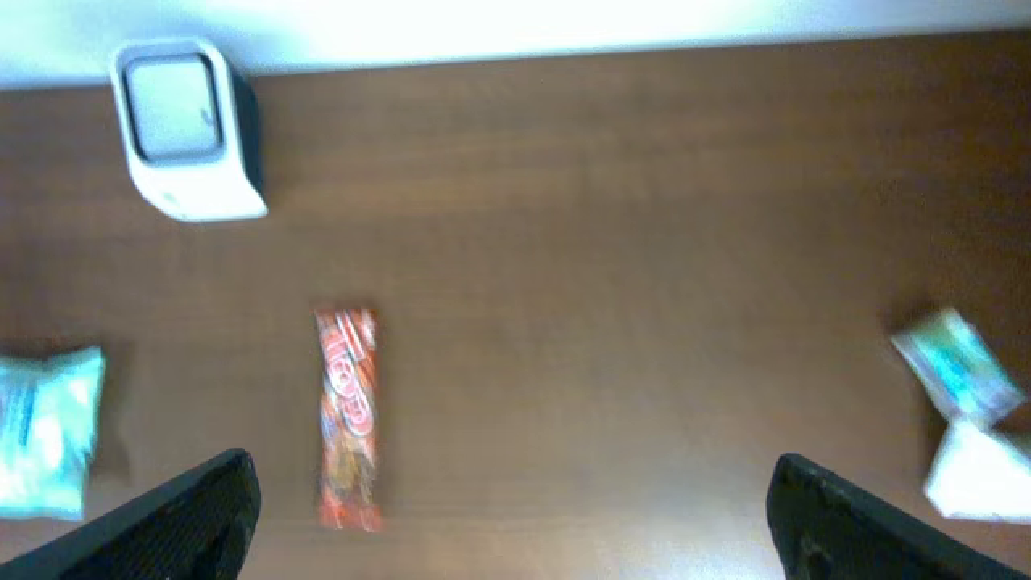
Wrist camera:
1. If you measured the teal packet at (975, 395) with a tape, what would you get along its longest side? A rough figure will do. Tell me briefly.
It measures roughly 107 mm.
